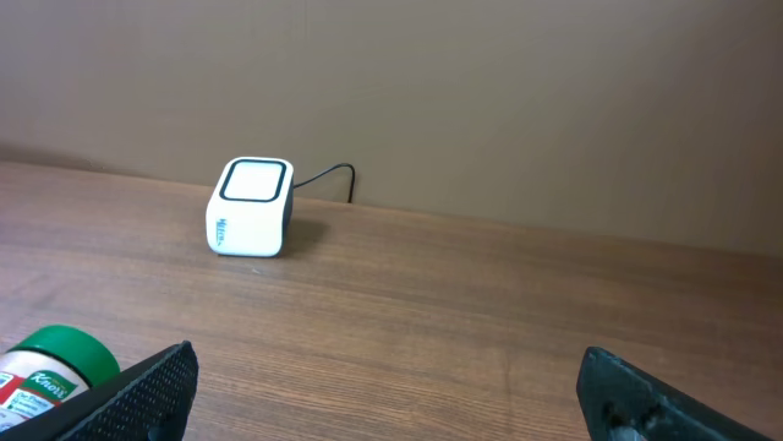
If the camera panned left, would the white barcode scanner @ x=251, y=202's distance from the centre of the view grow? No
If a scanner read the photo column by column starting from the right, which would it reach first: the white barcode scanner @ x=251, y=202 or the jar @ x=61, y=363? The white barcode scanner
